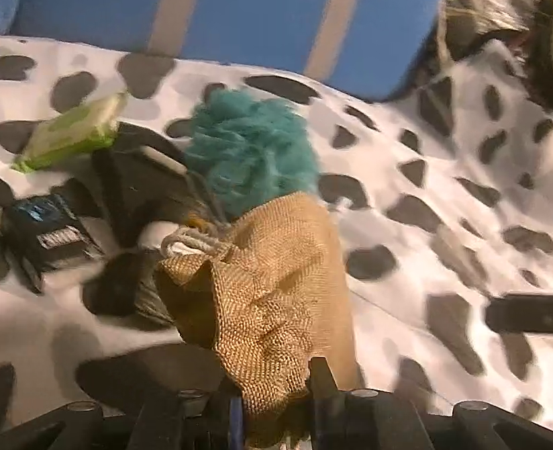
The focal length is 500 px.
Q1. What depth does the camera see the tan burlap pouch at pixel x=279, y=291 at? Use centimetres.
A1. About 14.4 centimetres from the camera.

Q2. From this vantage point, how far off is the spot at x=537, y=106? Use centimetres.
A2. Roughly 65.5 centimetres.

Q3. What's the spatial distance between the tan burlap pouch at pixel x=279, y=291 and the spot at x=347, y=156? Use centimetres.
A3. Looks like 44.3 centimetres.

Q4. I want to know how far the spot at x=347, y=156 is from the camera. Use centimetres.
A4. I'd estimate 56.8 centimetres.

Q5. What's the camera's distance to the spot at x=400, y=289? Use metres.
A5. About 0.422 metres.

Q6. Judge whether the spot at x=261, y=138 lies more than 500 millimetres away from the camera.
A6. Nope.

